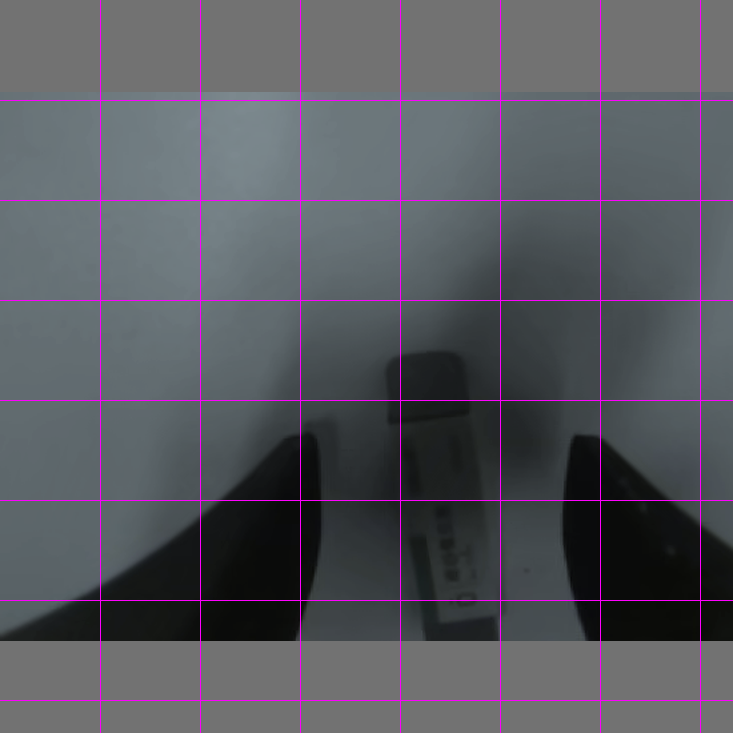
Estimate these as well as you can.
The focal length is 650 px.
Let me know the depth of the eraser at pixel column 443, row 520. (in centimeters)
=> about 11.0 centimetres
